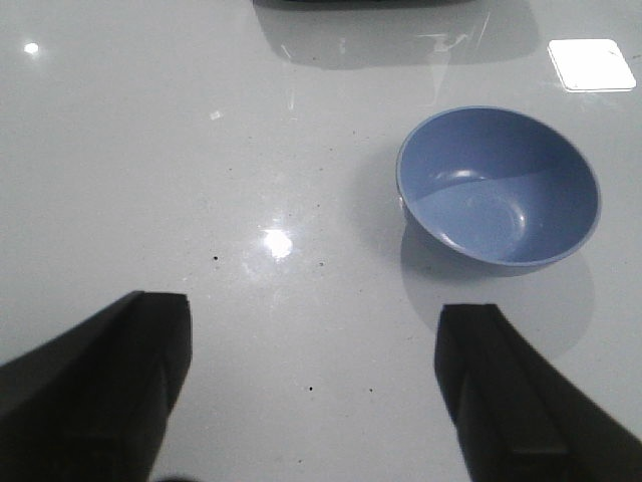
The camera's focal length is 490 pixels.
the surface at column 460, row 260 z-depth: 0.316 m
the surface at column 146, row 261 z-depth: 0.361 m
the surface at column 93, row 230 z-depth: 0.375 m
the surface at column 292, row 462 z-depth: 0.290 m
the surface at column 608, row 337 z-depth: 0.332 m
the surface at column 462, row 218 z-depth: 0.382 m
